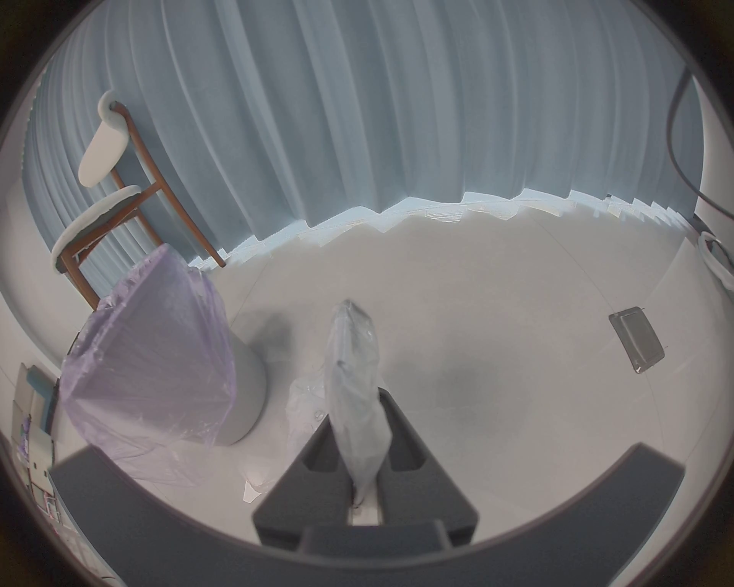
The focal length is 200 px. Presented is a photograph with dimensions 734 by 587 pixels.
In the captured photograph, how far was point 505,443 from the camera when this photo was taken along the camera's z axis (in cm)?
15.1

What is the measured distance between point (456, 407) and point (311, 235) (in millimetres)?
611

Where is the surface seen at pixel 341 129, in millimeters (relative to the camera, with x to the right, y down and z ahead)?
(-67, -439, 435)

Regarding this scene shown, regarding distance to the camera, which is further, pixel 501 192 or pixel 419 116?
pixel 501 192

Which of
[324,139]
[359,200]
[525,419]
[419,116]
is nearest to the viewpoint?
[525,419]

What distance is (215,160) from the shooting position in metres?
0.420

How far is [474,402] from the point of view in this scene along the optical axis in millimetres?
194

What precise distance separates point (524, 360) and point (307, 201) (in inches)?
24.51

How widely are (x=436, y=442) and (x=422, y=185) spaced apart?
59.8 centimetres

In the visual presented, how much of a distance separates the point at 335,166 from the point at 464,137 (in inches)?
14.58

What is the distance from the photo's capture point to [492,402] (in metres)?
0.186

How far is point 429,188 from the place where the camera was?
52.3cm

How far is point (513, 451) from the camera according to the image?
14.2 centimetres

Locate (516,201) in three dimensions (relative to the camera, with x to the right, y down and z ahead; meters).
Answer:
(0.466, -0.286, 0.490)

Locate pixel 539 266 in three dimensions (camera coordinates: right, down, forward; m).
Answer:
(0.335, -0.054, 0.305)

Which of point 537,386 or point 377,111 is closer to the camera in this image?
point 537,386

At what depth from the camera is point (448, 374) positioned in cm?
23.1

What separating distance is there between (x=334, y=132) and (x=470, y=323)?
0.577m

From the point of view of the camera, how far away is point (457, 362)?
23.8cm

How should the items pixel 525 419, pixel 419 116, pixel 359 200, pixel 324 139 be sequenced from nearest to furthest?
pixel 525 419, pixel 419 116, pixel 324 139, pixel 359 200

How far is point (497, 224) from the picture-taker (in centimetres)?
42.1

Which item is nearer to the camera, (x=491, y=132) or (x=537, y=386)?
(x=537, y=386)

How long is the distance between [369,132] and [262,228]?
17.67 inches
